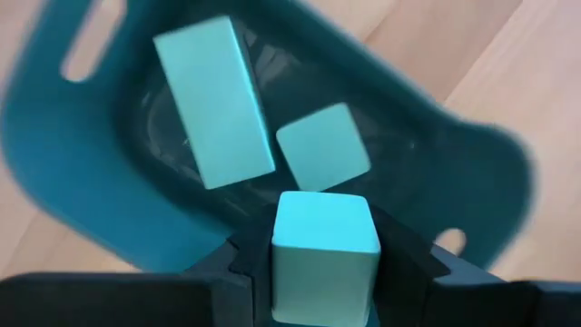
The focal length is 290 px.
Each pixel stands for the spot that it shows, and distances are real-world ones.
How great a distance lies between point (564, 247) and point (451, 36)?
5.21 inches

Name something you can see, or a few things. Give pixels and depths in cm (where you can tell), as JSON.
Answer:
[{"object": "mint-green studded toy brick", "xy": [324, 254], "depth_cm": 7.8}, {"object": "blue oblong plastic tray", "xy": [82, 173]}]

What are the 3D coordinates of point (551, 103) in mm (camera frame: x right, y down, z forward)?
(129, -32, 145)

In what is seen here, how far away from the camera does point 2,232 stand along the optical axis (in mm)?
147

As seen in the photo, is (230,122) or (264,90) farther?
(264,90)

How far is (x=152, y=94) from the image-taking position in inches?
5.30

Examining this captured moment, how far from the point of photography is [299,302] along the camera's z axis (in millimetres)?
84

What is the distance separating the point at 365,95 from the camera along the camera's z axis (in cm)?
14.1

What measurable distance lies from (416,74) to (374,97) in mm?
23

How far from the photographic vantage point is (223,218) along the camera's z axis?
0.472ft

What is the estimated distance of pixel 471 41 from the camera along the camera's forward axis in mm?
139

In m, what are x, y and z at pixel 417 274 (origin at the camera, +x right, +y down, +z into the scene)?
(0.027, 0.023, 0.063)

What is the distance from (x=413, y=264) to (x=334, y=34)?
0.350 feet

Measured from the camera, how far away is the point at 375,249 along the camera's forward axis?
0.257ft

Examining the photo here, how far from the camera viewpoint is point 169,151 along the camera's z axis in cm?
14.1

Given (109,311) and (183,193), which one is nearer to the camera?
(109,311)

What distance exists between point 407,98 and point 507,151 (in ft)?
0.161
